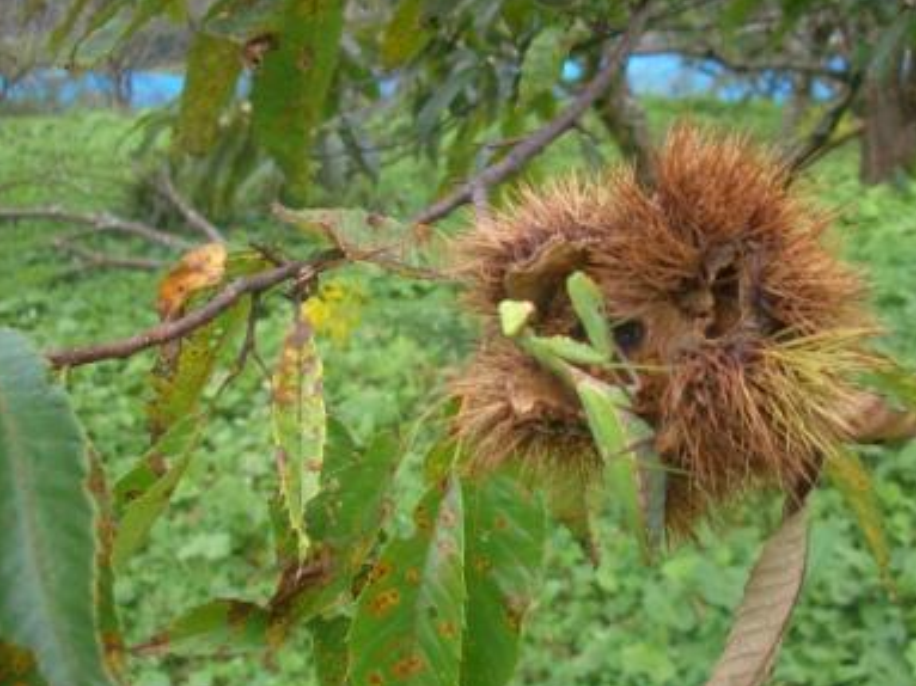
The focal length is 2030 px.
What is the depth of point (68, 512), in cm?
39.3
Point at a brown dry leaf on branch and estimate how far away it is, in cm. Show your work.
Location: (190, 278)
Opposite edges: (159, 314), (223, 247)
Size in the image = sqrt((223 - 159)^2 + (314 - 247)^2) = 93 px
Actual size ≈ 2.4 cm
Depth = focal length * actual size / size in the image = 2030 * 2.4 / 93 = 52.4 cm
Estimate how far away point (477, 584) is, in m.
0.547
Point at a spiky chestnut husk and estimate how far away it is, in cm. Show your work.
Location: (675, 319)
Opposite edges: (469, 295), (862, 347)
Size in the image = sqrt((862 - 469)^2 + (347 - 295)^2) = 396 px
Actual size ≈ 10.2 cm
Depth = focal length * actual size / size in the image = 2030 * 10.2 / 396 = 52.3 cm
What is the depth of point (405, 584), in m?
0.508
